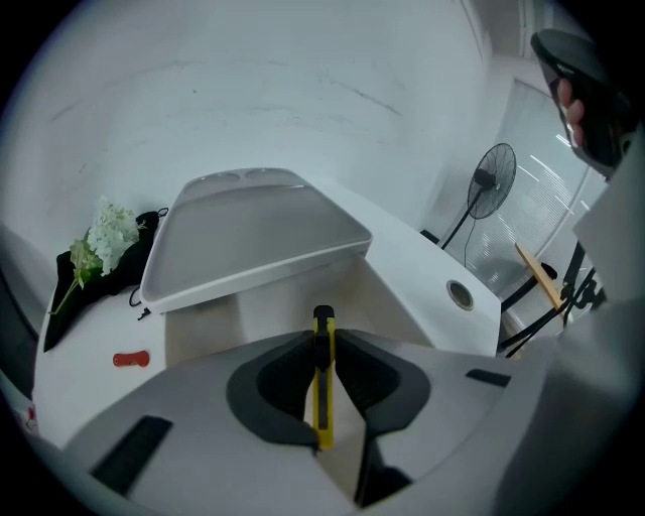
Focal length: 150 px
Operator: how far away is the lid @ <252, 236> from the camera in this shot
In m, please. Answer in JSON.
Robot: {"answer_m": 0.117}
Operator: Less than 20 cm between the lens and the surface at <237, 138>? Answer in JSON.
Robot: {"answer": false}
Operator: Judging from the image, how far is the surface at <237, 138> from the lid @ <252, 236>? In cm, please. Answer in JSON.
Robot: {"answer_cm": 30.9}
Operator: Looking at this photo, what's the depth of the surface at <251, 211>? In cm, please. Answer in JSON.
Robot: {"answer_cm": 14.4}
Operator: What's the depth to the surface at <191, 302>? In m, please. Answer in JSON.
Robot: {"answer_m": 0.078}
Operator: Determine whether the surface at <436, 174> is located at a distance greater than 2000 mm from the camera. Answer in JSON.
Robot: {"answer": false}
